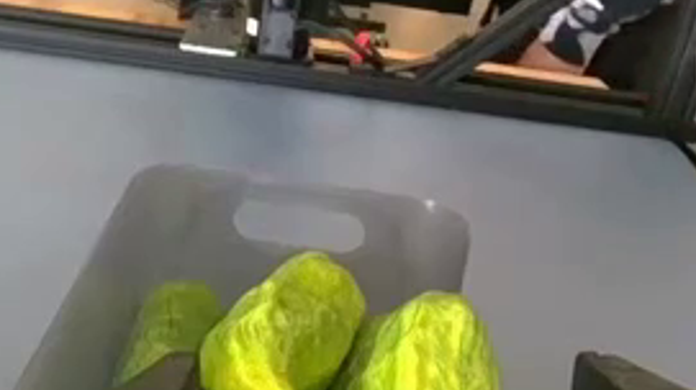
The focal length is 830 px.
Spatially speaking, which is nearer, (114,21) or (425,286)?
(425,286)

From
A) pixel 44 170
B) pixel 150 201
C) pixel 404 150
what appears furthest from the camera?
pixel 404 150

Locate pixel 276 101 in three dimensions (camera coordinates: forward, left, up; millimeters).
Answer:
(698, 61, 77)

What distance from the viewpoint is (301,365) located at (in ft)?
0.911

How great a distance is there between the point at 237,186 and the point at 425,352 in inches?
5.34

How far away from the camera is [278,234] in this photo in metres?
0.378

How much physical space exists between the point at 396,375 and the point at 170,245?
14.0 cm

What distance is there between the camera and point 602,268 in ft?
1.697

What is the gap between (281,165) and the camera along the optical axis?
580 mm

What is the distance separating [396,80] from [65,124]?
11.49 inches

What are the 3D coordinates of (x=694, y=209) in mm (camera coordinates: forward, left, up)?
(632, -259, -11)

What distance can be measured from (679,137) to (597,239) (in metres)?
0.275

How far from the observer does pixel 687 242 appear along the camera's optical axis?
0.571m

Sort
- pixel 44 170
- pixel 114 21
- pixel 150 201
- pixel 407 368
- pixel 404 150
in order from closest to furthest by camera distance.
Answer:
pixel 407 368, pixel 150 201, pixel 44 170, pixel 404 150, pixel 114 21

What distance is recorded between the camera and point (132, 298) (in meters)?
0.335

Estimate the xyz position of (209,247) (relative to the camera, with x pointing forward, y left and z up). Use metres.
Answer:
(0.368, 0.062, -0.024)

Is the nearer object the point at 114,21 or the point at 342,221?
the point at 342,221

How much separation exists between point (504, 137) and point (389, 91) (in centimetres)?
11.0

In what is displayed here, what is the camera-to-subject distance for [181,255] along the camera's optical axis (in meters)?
0.363

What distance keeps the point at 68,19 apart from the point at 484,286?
49.6 centimetres

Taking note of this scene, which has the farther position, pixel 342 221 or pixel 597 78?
pixel 597 78

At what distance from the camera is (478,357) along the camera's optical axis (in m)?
0.267

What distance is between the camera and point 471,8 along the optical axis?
45.00 inches
